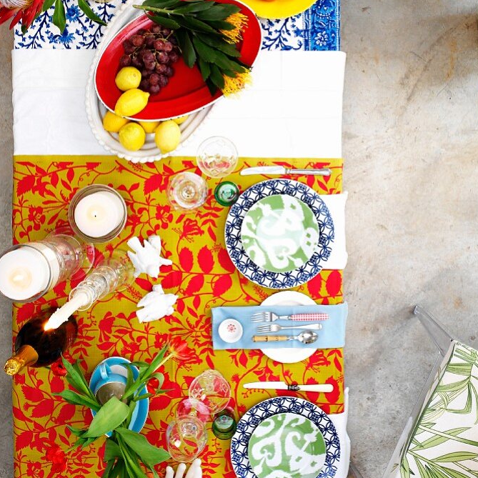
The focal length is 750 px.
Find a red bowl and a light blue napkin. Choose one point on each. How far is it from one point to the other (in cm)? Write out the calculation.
Red bowl: pixel (184, 76), depth ≈ 182.7 cm
Light blue napkin: pixel (251, 329), depth ≈ 184.6 cm
Difference across the image ≈ 63.8 cm
Depth difference = 184.6 − 182.7 = 1.9 cm
Straight-line distance = √(difference across the image² + depth difference²) = √(63.8² + 1.9²) = 63.8 cm
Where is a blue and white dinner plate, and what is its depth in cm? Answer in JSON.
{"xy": [240, 247], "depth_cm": 184.3}
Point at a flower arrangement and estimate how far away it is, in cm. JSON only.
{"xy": [124, 446], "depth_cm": 160.3}
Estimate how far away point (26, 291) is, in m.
1.638
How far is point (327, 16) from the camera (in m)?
1.876
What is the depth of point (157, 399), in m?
1.854
